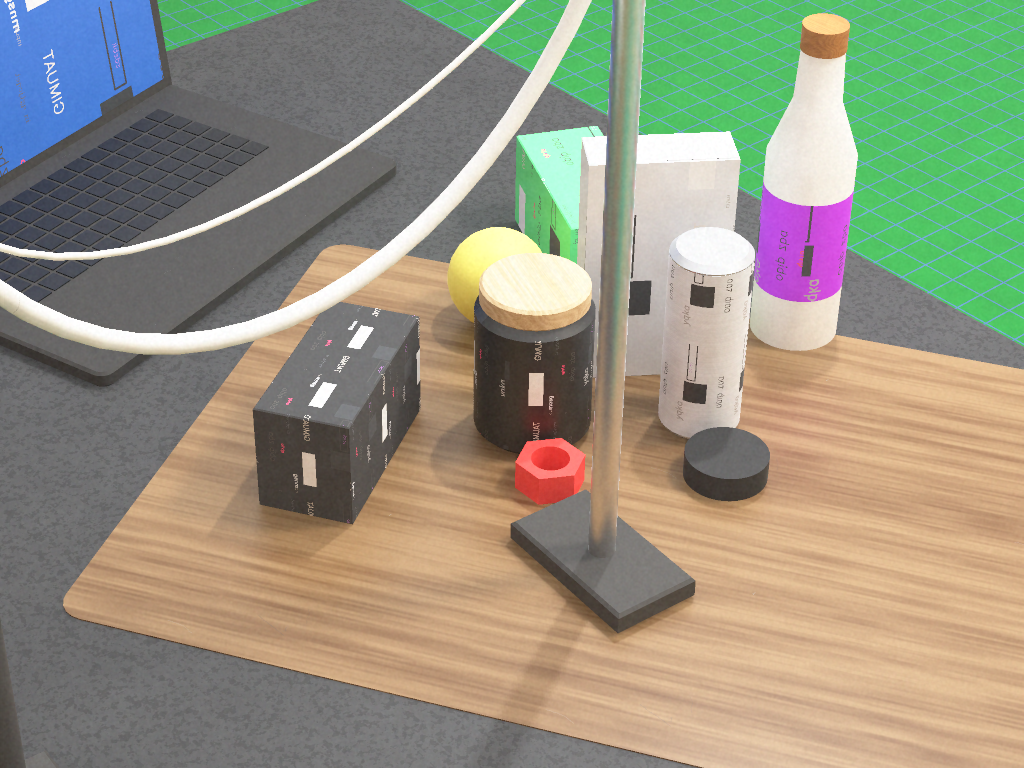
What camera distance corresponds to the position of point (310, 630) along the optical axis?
1207 millimetres

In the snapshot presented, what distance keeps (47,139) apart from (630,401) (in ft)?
1.729

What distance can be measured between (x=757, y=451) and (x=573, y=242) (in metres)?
0.213

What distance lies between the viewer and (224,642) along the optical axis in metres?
1.198

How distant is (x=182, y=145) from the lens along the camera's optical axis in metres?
1.639

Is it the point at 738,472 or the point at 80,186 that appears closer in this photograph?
the point at 738,472

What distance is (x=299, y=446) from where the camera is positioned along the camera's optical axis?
49.64 inches

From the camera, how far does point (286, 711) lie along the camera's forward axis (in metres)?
1.155

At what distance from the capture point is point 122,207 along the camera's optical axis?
5.127ft

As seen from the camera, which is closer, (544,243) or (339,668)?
(339,668)

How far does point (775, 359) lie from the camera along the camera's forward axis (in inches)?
56.44

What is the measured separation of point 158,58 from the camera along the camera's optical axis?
1.700 m

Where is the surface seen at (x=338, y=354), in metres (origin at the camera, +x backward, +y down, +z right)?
(-1.302, -0.018, -0.107)

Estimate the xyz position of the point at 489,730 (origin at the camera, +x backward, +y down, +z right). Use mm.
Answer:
(-1145, 189, -12)

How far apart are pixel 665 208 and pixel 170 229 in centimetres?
40.0

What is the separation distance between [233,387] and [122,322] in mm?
101

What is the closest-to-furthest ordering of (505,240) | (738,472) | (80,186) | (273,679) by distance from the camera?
(273,679), (738,472), (505,240), (80,186)
